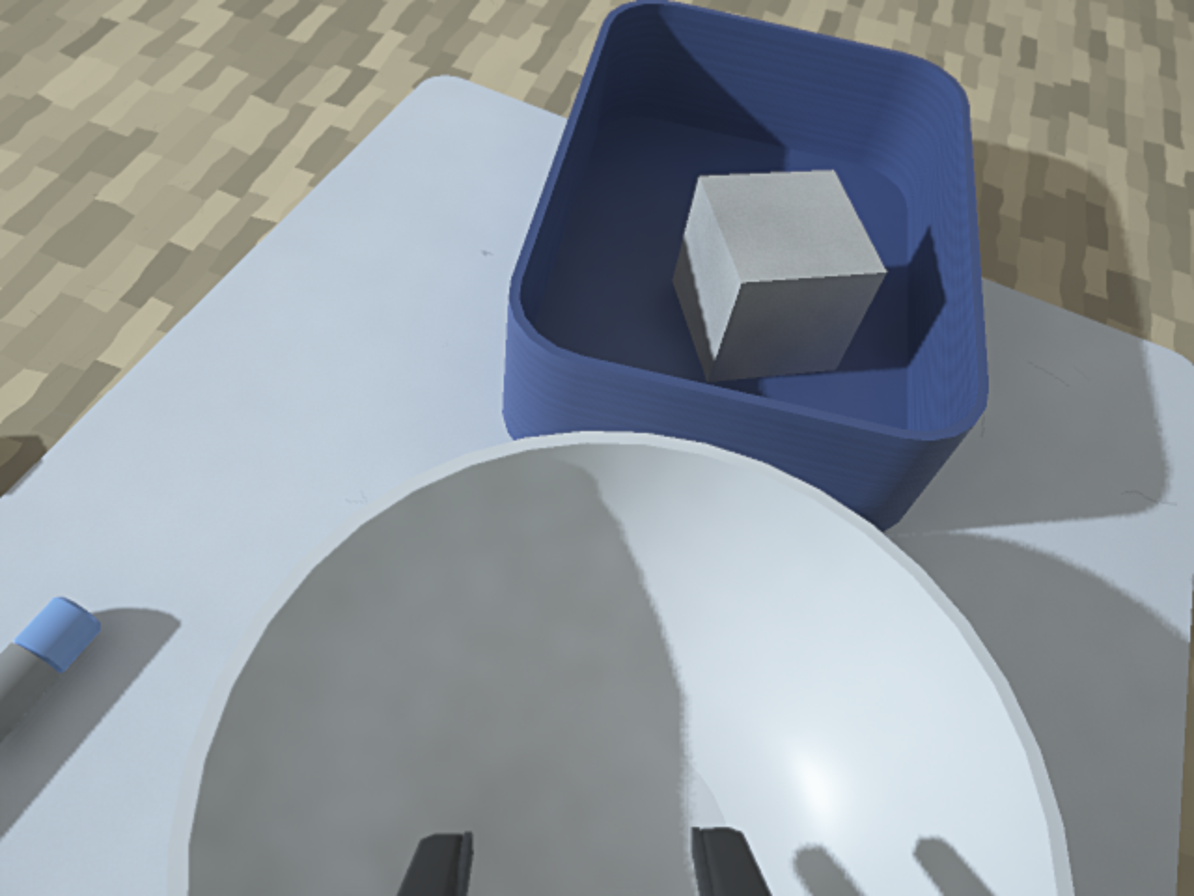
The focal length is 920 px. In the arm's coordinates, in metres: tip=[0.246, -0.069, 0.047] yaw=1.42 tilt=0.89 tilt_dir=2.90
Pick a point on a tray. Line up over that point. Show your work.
Tray: pixel (631, 219)
Where the gripper would land, going straight down: (556, 891)
Error right in the picture ≈ 0.026 m
Error up in the picture ≈ 0.209 m
Picture right, in the arm's axes = (cos(yaw), sin(yaw)) = (cos(1.42), sin(1.42)) = (0.150, 0.989)
Picture up, in the arm's axes = (-sin(yaw), cos(yaw)) = (-0.989, 0.150)
Move = error right * picture right + error up * picture up = 0.026 * (0.150, 0.989) + 0.209 * (-0.989, 0.150) = (-0.203, 0.057) m
Goal = tip + move = (0.246, -0.069) + (-0.203, 0.057) = (0.043, -0.012) m
Distance to move = sqrt((-0.203)^2 + 0.057^2) = 0.211 m
Already lined up (within 0.02 m)? 0.211 >= 0.02, so no
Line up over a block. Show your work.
Block: pixel (773, 273)
Where the gripper would land, going straight down: (556, 891)
Error right in the picture ≈ 0.055 m
Error up in the picture ≈ 0.144 m
Picture right, in the arm's axes = (cos(yaw), sin(yaw)) = (cos(1.42), sin(1.42)) = (0.150, 0.989)
Picture up, in the arm's axes = (-sin(yaw), cos(yaw)) = (-0.989, 0.150)
Move = error right * picture right + error up * picture up = 0.055 * (0.150, 0.989) + 0.144 * (-0.989, 0.150) = (-0.134, 0.076) m
Goal = tip + move = (0.246, -0.069) + (-0.134, 0.076) = (0.112, 0.007) m
Distance to move = sqrt((-0.134)^2 + 0.076^2) = 0.154 m
Already lined up (within 0.02 m)? 0.154 >= 0.02, so no
